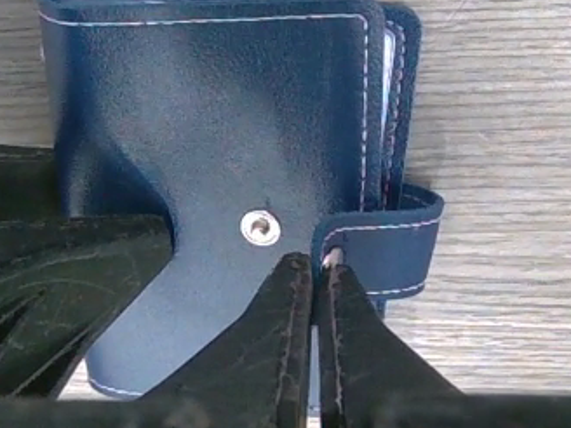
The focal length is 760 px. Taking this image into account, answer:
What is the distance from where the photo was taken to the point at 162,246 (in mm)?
167

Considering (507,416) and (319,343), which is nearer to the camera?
(507,416)

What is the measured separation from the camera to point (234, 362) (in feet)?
0.31

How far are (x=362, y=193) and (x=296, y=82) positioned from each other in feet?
0.09

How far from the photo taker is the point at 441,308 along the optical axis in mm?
191

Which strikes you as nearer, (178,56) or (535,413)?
(535,413)

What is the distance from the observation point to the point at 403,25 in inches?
5.91

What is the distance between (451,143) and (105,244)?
3.11 inches

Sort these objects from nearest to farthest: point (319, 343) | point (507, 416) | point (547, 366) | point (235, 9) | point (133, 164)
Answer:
1. point (507, 416)
2. point (319, 343)
3. point (235, 9)
4. point (133, 164)
5. point (547, 366)

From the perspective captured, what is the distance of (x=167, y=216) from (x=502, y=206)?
0.08 metres

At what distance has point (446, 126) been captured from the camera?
0.551ft

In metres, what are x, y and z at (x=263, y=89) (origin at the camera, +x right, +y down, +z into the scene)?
(-0.004, -0.024, 0.148)

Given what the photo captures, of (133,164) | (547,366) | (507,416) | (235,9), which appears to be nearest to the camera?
(507,416)

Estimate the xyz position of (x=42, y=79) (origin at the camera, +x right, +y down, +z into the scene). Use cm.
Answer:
(-5.6, -3.1, 17.7)

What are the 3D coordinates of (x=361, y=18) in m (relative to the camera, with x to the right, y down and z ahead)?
(0.014, -0.036, 0.138)

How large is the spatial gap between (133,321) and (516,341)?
0.10 m

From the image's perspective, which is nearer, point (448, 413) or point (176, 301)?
point (448, 413)

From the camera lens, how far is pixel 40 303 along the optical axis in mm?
142

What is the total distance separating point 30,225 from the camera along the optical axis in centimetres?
14.1

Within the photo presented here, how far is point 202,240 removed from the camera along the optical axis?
16.9 cm

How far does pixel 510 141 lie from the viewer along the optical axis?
0.549 ft

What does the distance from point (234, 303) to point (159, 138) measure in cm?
4.4

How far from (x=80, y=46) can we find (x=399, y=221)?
0.240 feet
